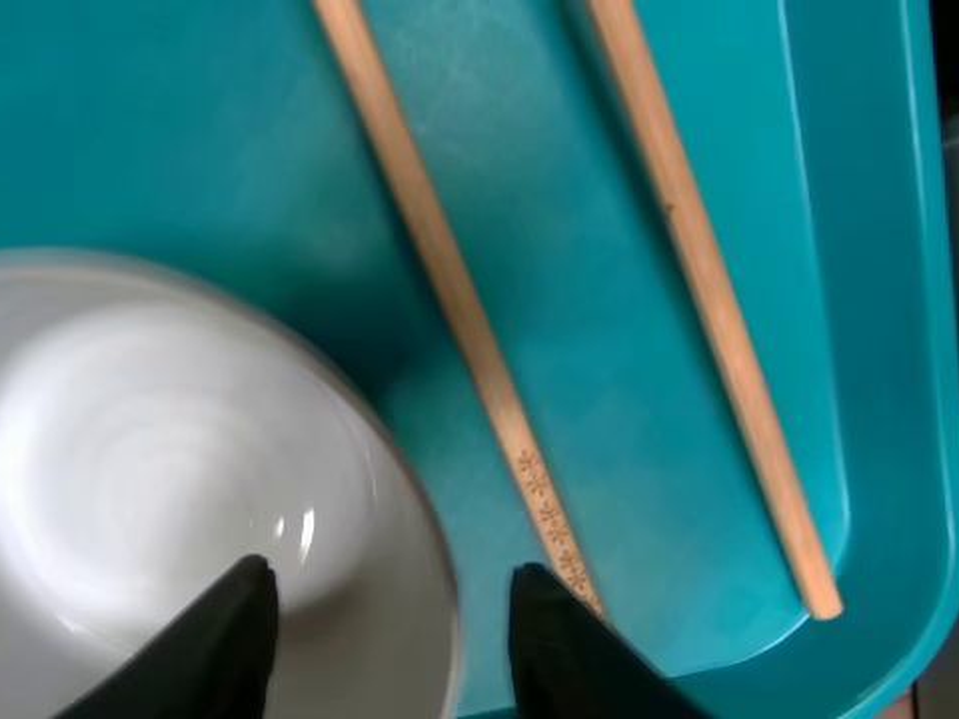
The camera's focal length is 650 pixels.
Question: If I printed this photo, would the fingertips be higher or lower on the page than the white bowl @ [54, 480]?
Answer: Lower.

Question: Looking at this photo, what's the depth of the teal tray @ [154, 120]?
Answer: 13.3 centimetres.

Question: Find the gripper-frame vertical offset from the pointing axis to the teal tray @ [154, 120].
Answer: Up: 5.8 centimetres.

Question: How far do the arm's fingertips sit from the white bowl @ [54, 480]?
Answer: 8.0 centimetres.

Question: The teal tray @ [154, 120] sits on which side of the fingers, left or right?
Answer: Left.

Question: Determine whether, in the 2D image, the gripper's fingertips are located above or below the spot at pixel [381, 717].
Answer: Above.

